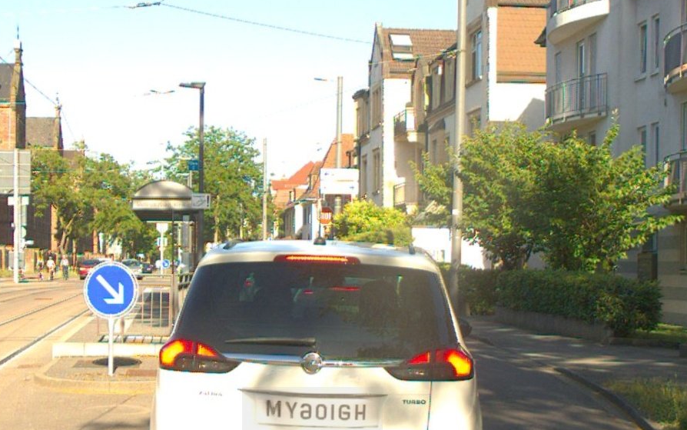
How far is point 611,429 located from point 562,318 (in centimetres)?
1433

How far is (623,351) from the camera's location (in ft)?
71.5

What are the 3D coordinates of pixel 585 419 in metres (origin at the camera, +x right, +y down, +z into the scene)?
(2.49, 2.02, 12.98)

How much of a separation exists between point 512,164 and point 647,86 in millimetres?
4298

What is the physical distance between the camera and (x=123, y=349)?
17.5 meters

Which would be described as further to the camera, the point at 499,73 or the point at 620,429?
the point at 499,73

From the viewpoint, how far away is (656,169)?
29.9 metres

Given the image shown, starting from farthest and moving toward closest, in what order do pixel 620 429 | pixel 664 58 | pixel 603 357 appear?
pixel 664 58 > pixel 603 357 > pixel 620 429

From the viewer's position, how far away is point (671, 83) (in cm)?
3019

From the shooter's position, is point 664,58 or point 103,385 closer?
point 103,385

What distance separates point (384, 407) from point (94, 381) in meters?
8.67

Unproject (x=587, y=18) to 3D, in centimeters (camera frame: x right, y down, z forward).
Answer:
(706, -543, 3682)

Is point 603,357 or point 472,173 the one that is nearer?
point 603,357

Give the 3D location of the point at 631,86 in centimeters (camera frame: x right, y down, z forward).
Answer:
(798, -338, 3531)

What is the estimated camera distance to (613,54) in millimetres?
35767

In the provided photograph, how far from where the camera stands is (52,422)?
37.8 feet

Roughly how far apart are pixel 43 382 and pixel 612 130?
80.1 feet

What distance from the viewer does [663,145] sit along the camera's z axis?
3209 cm

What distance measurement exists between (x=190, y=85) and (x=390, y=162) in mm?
42567

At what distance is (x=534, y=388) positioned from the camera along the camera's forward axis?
16.0 meters

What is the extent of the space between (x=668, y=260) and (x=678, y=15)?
5.77 m

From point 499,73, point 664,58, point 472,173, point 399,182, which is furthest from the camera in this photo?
point 399,182

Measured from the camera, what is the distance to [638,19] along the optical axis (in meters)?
35.2
